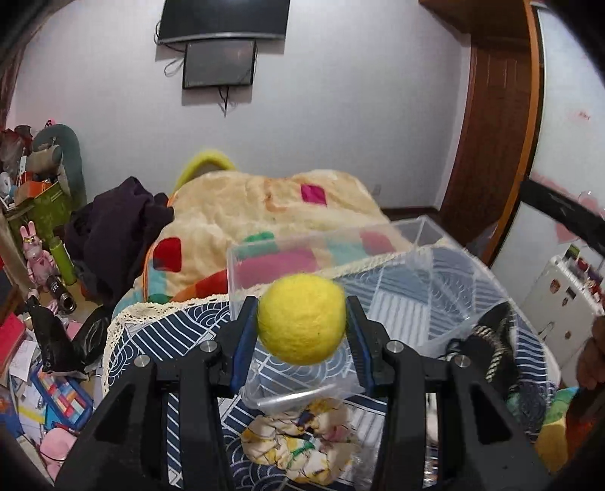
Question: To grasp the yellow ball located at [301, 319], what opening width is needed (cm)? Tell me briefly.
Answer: The yellow ball located at [301, 319] is approximately 4.1 centimetres in width.

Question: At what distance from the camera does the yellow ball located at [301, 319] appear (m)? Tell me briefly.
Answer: The z-distance from the camera to the yellow ball located at [301, 319] is 0.095 metres.

